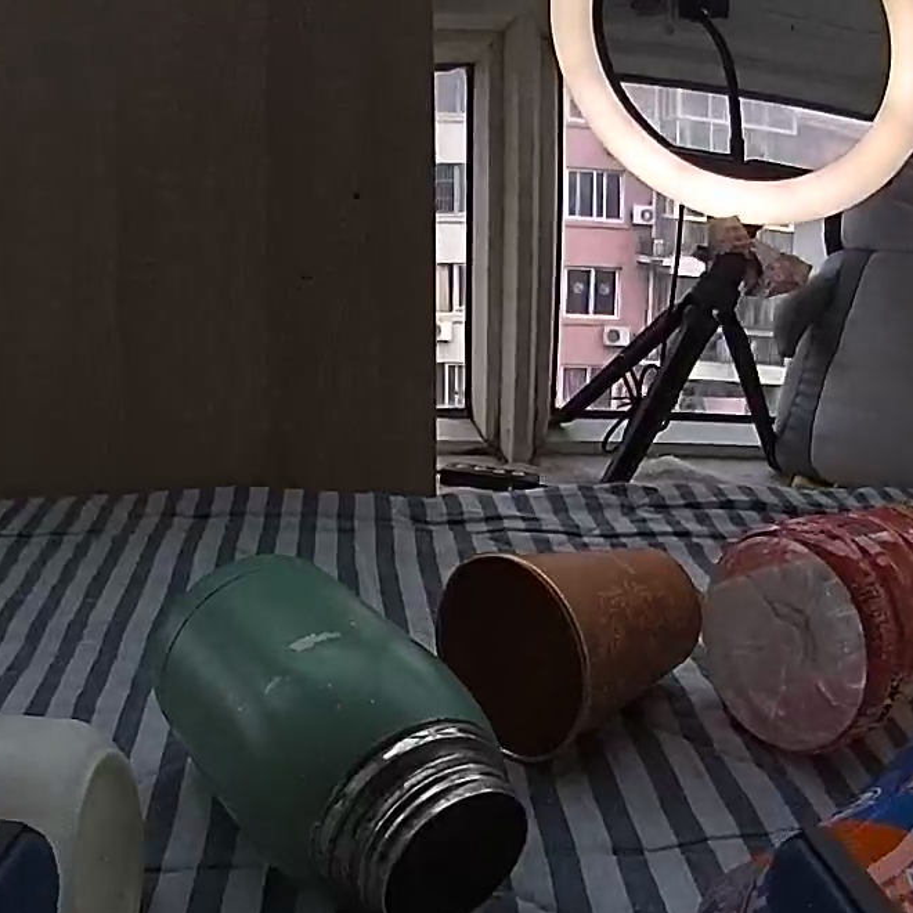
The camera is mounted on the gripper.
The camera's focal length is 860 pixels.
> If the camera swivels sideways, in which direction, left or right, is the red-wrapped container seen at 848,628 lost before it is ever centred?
Left
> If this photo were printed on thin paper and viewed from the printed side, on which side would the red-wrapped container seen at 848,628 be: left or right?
Right
